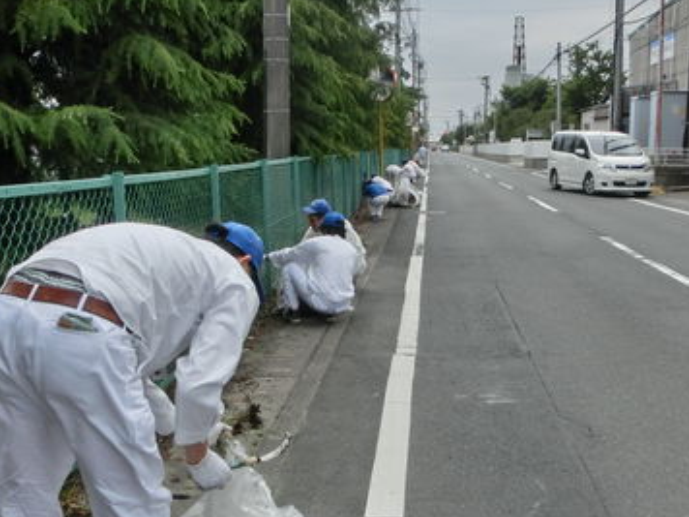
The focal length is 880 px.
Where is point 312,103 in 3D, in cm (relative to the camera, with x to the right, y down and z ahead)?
(-43, -204, 1183)

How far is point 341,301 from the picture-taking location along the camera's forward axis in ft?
26.1

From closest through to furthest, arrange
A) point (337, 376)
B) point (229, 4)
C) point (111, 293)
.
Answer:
point (111, 293)
point (337, 376)
point (229, 4)

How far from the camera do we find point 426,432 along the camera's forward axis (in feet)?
16.3

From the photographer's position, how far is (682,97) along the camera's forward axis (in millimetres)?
32815

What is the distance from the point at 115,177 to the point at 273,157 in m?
5.30

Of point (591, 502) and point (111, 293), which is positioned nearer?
point (111, 293)

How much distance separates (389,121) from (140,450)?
840 inches

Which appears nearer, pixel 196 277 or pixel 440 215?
pixel 196 277

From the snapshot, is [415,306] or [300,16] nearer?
[415,306]

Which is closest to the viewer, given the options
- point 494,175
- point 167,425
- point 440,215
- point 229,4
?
point 167,425

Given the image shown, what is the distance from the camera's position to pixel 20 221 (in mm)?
3986

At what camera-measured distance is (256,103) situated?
37.5 ft

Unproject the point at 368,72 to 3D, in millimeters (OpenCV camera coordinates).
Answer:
(382, -2978, 14397)

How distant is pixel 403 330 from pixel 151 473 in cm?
546

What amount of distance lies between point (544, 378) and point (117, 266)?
13.8 feet

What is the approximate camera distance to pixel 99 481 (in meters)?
2.40

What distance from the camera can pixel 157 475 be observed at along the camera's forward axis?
248 cm

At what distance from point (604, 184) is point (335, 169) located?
12068 millimetres

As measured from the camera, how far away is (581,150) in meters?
26.2

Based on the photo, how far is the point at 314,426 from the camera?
5.15 m

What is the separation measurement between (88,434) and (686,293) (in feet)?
26.6

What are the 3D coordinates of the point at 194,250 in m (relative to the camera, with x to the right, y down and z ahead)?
(-0.45, -0.02, 2.62)
